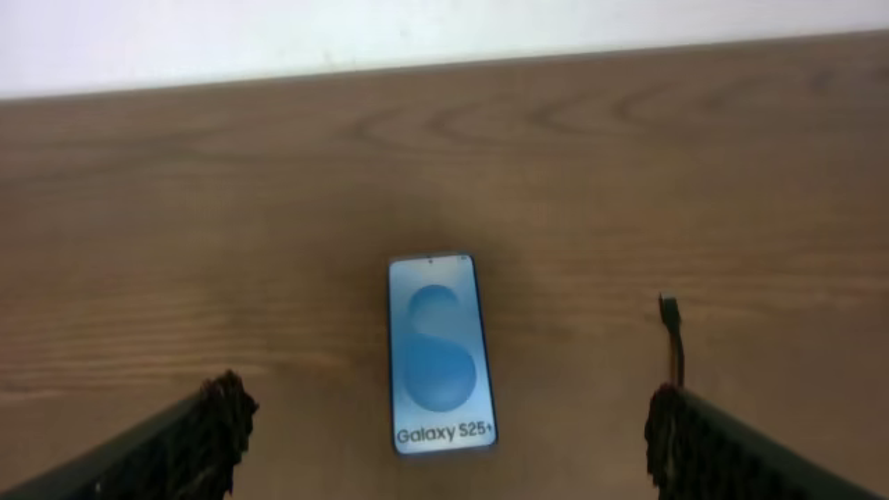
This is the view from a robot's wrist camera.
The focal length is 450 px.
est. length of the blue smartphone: 15.3 cm.
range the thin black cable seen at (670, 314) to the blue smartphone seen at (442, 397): 19.9 cm.
